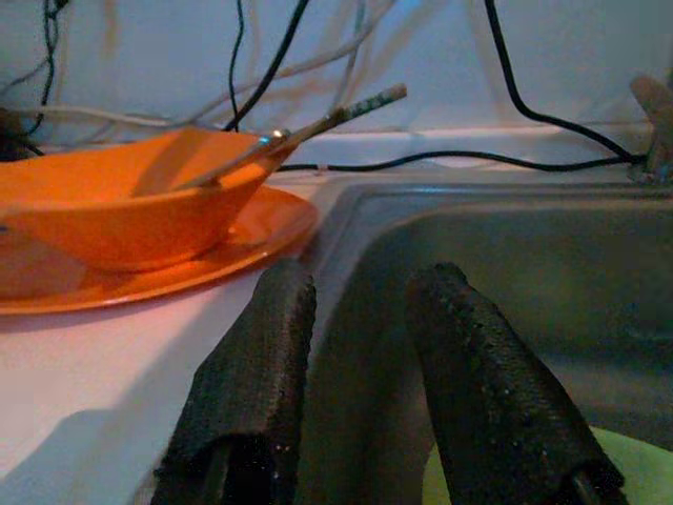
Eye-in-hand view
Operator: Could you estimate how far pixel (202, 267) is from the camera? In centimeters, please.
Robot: 24.3 cm
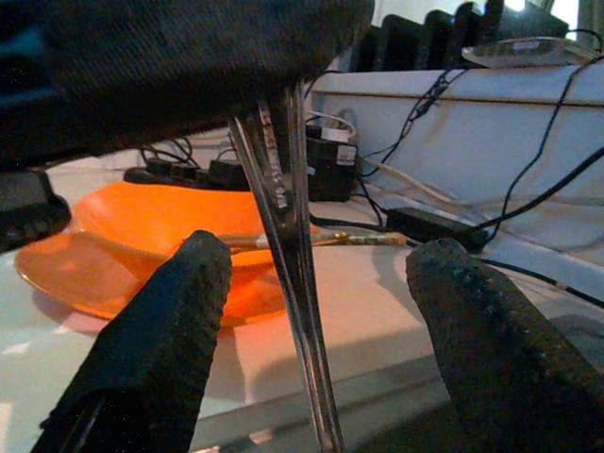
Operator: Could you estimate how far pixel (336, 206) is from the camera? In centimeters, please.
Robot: 65.5 cm
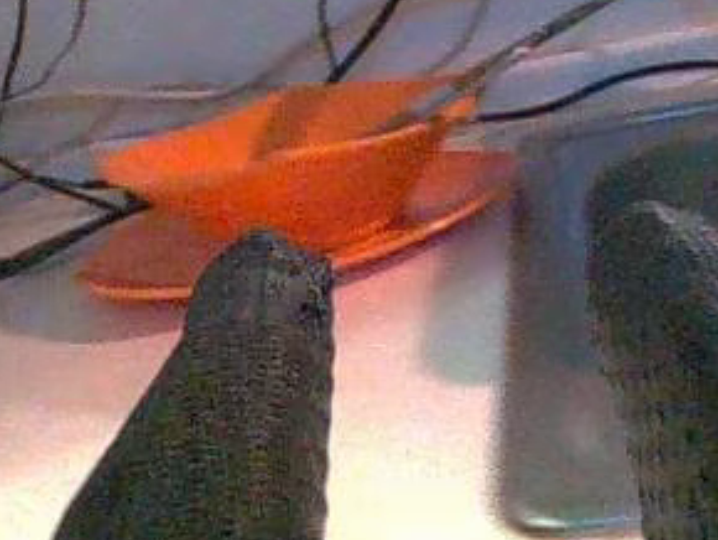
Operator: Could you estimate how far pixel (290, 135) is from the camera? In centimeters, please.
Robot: 56.6 cm
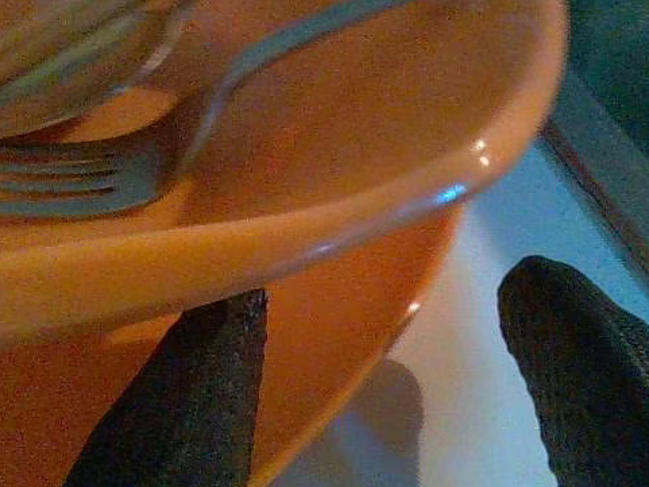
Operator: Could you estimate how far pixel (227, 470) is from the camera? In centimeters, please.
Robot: 7.2 cm
